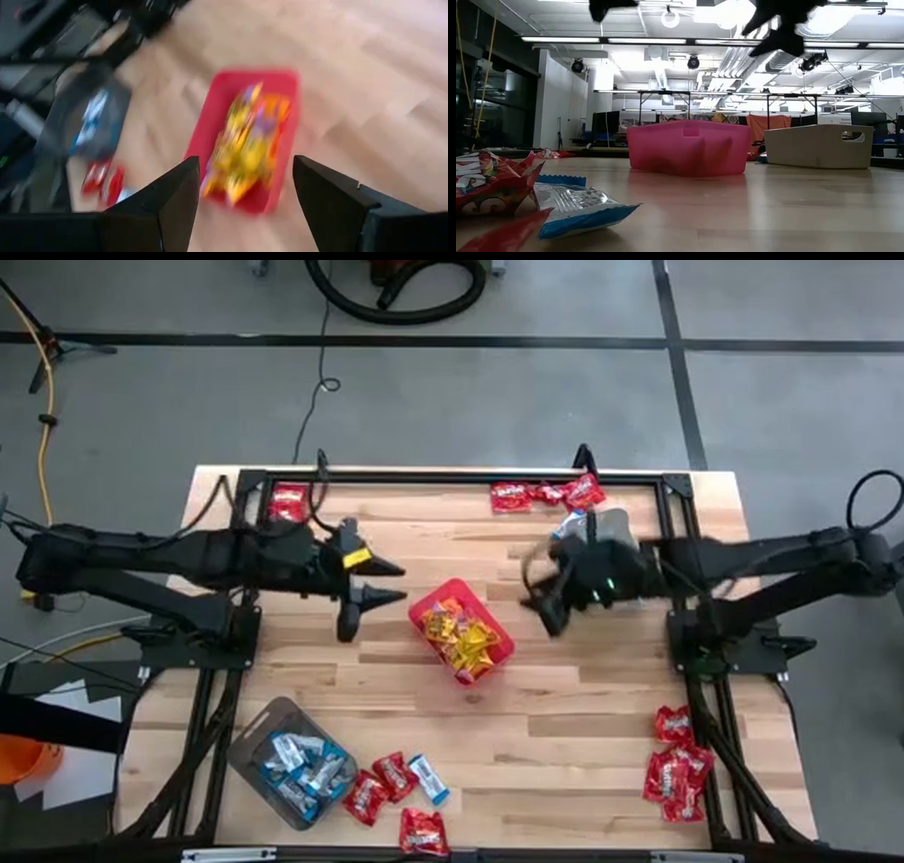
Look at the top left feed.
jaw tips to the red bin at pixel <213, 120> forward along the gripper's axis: 0.229 metres
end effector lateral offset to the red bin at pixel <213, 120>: left 0.034 metres
